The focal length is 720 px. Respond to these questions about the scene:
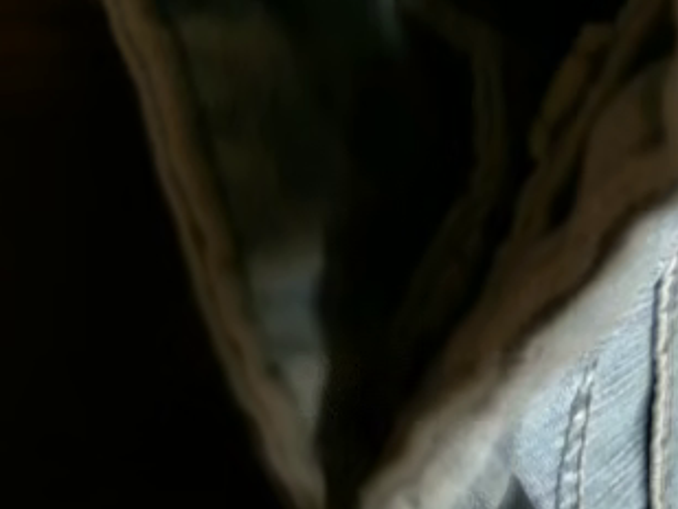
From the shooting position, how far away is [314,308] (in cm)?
7.7

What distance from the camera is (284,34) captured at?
0.072m

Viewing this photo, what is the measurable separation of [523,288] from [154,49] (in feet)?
0.136

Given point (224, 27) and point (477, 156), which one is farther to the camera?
point (477, 156)

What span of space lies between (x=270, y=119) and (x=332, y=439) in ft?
0.108

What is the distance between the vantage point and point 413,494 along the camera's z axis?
0.211 feet

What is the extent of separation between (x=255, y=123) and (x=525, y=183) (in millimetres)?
31

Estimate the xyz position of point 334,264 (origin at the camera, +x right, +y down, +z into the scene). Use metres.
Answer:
(0.000, 0.001, 0.080)

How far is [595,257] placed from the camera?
0.070 metres

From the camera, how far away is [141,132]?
0.072 meters

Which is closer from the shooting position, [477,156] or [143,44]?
[143,44]

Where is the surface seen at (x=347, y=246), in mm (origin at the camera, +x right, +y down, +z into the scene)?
(1, -1, 81)

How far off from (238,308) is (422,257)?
24 millimetres

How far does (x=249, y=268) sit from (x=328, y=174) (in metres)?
0.014

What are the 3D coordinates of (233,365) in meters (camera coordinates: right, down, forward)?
(-0.010, 0.011, 0.075)

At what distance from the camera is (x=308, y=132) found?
7.6 centimetres

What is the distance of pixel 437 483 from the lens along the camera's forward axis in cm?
6.5

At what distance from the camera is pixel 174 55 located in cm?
6.6

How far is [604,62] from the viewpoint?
0.244ft
